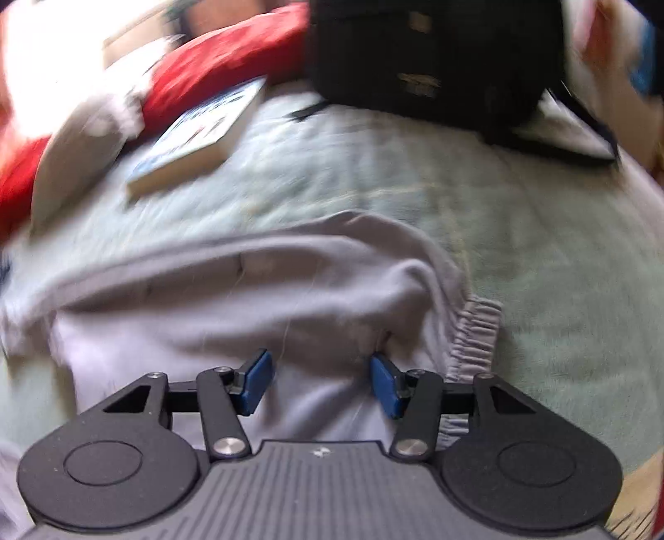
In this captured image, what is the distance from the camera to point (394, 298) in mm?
154

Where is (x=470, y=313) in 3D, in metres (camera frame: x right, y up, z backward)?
(0.073, -0.014, -0.140)

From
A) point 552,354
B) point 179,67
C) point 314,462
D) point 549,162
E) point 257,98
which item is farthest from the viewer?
point 179,67

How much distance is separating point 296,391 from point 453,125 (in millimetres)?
298

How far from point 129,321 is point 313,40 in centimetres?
40.1

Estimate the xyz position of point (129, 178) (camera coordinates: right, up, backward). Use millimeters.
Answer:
(-281, 155, -366)

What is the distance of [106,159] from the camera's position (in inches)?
18.08

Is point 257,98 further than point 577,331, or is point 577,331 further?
point 257,98

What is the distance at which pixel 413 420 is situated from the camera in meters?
0.066

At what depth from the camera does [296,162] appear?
283 millimetres

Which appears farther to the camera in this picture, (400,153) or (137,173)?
(137,173)

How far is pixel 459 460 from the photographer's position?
0.050 m

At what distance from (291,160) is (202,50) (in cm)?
62.0

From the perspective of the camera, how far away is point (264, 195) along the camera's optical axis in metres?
0.260

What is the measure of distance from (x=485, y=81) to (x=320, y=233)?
23.6 centimetres

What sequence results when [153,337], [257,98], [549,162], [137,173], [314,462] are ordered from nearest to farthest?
[314,462]
[153,337]
[549,162]
[137,173]
[257,98]

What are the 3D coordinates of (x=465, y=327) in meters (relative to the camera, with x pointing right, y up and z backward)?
(0.066, -0.019, -0.131)

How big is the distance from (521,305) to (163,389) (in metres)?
0.174

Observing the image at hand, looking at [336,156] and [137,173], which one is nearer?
[336,156]

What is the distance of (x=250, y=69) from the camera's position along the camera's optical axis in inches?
18.05

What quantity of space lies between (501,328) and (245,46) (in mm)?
654

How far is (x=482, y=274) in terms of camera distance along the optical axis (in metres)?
0.168

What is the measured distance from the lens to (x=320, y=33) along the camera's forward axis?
0.304 metres
